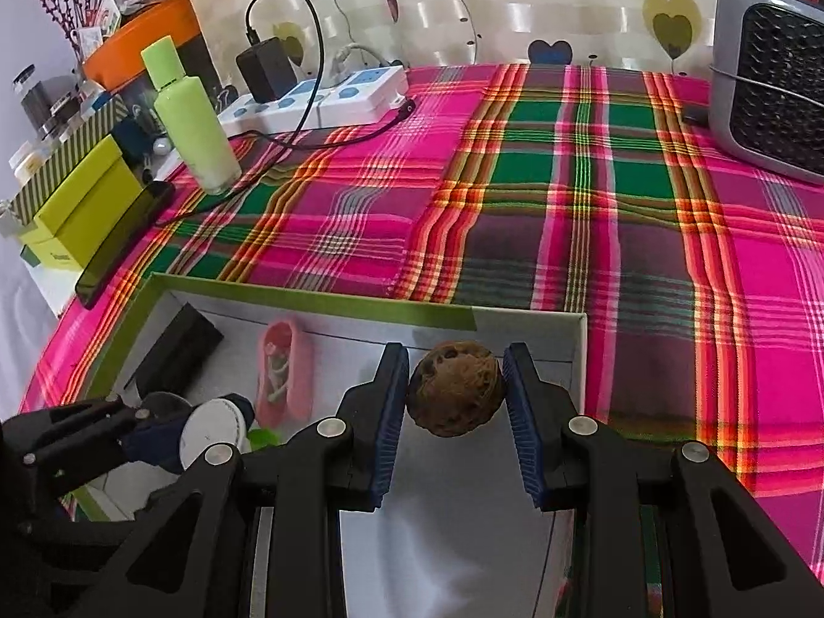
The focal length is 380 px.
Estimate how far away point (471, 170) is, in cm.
23.8
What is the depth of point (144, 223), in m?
0.29
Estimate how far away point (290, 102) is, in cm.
33.3
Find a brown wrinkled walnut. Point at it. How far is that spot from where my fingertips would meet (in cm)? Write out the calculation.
Where the fingertips would meet: pixel (454, 363), depth: about 12.9 cm
Brown wrinkled walnut: pixel (455, 389), depth: about 10.6 cm
Ahead = object depth - fingertip depth = 10.6 - 12.9 = -2.3 cm
Right of the fingertips: about 0.0 cm
Down from the fingertips: about 0.1 cm
Straight-line distance = sqrt(ahead^2 + right^2 + down^2) = sqrt((-2.3)^2 + 0.0^2 + 0.1^2) = 2.3 cm
